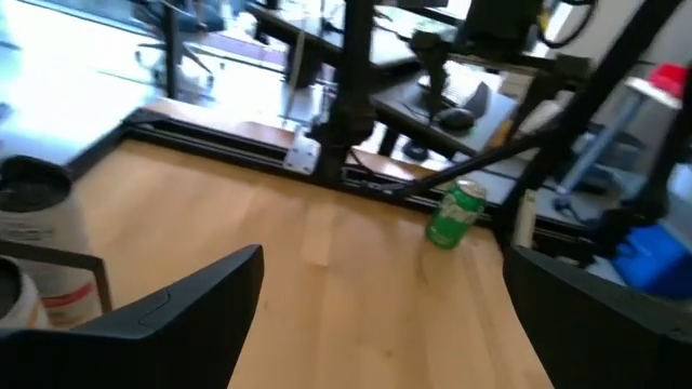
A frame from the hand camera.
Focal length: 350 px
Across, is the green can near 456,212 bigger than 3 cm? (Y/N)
Y
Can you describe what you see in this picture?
Between two dark gripper fingers there is a wooden tabletop with a green can near its black metal frame, some white cylindrical containers on the left, and a cluttered room with desks and a chair behind.
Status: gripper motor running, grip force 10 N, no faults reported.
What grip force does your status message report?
10 N
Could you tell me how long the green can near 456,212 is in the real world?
about 12.8 cm
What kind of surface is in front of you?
It is a light wooden tabletop.
